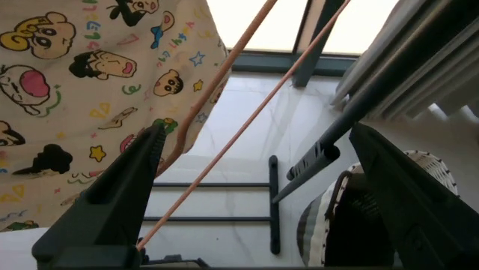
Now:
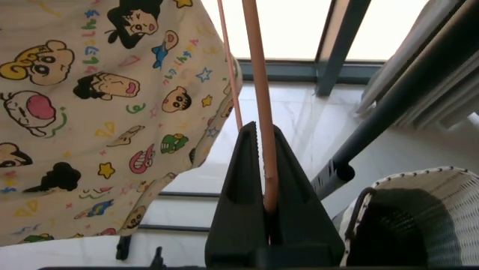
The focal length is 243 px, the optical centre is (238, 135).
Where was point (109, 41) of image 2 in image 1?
[111, 17]
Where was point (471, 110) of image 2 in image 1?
[432, 101]
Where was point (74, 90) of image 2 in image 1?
[70, 67]
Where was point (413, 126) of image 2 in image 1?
[382, 117]
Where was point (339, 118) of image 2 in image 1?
[315, 108]
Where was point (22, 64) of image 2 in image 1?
[23, 34]
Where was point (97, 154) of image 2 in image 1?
[88, 137]
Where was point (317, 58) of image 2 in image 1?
[295, 50]
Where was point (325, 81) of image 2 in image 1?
[301, 72]
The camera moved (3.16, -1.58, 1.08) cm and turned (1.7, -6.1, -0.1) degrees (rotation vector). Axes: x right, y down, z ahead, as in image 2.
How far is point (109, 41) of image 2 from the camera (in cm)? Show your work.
In image 1: (111, 17)
Lens distortion: small
Without the rotation = (111, 17) rotated by (-1.7, 6.1, 0.1) degrees = (144, 31)
Parallax in x = 144 − 109 = 35 px
Pixels from centre = 144 − 238 = -94 px
Depth = (focal length × move right − pixels from centre × move ahead) ÷ parallax = (243 × 3.16 − (-94) × 1.08) ÷ 35 = (767.88 − (-101.52)) ÷ 35 = 869.4 ÷ 35 = 24.8 cm
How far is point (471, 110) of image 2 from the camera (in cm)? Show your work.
In image 1: (432, 101)
Lens distortion: too large to triangulate
Depth by eye ≈ 113.6 cm
